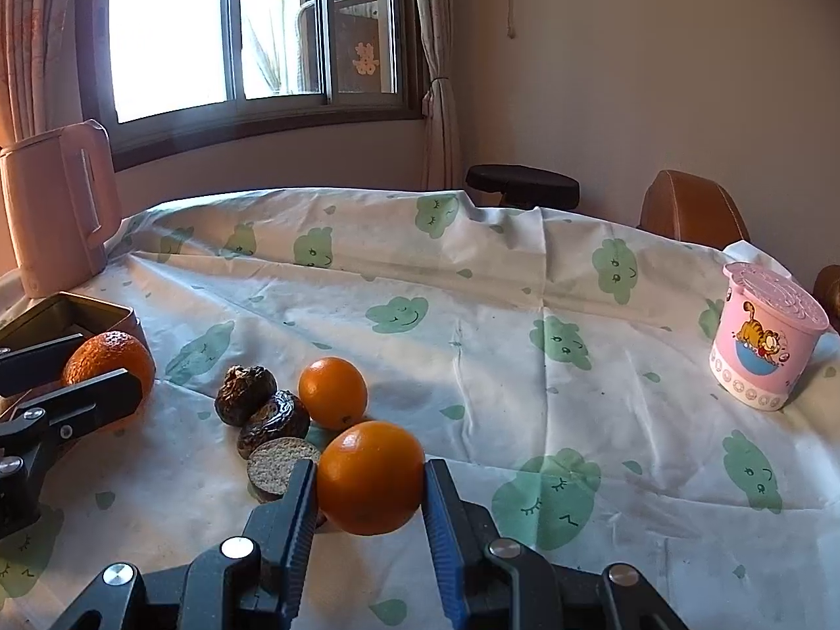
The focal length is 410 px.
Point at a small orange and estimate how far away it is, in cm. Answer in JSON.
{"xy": [370, 471], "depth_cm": 11.0}
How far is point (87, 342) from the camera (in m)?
0.143
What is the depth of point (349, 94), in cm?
164.9
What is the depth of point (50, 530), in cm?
14.9
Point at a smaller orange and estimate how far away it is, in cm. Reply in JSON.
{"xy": [104, 353], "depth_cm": 13.8}
